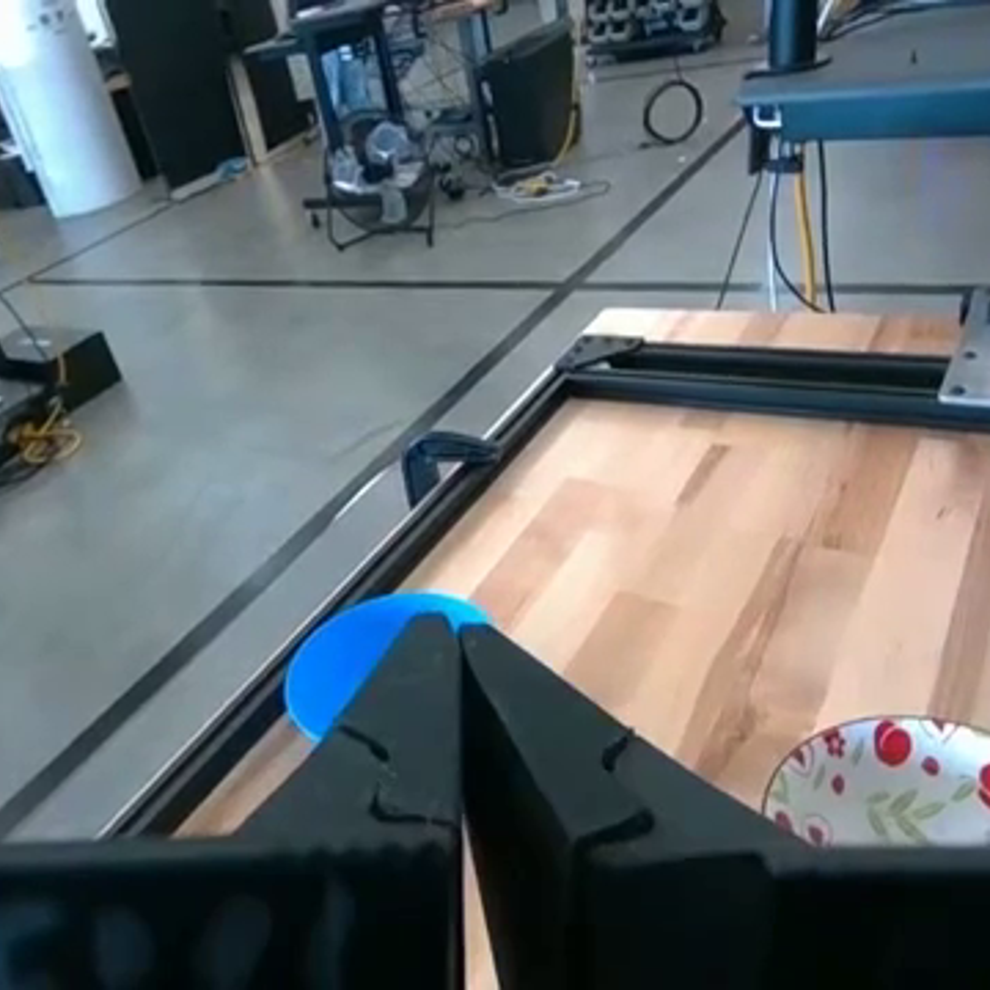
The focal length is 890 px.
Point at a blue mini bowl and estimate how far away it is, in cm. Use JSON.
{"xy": [336, 658], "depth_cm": 51.7}
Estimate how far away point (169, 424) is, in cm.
315.8
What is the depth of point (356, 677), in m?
0.52
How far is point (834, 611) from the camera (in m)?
0.50
